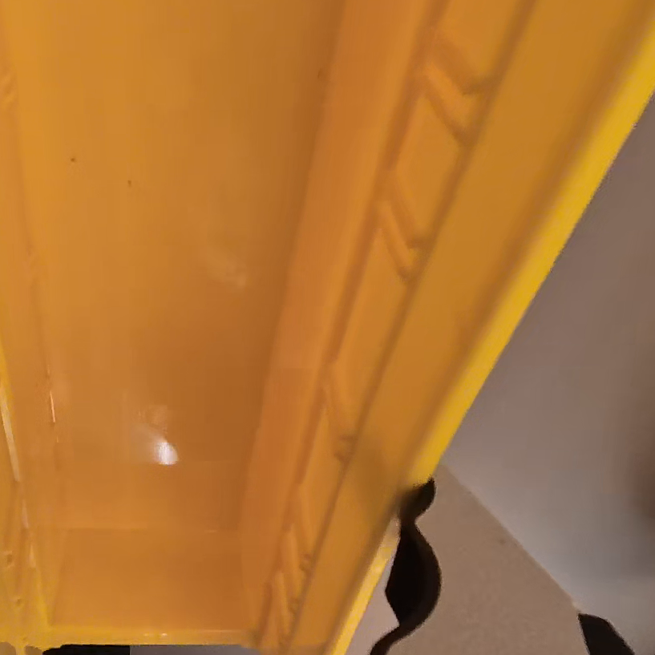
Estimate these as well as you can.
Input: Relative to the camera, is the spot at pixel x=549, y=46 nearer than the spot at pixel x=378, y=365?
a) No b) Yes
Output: b)
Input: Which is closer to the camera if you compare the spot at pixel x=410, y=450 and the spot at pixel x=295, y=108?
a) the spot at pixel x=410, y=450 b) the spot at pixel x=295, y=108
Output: a)
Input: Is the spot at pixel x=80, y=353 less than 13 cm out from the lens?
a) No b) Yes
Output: a)
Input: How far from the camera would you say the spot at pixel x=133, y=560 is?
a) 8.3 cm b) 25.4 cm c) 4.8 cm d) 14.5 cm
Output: b)
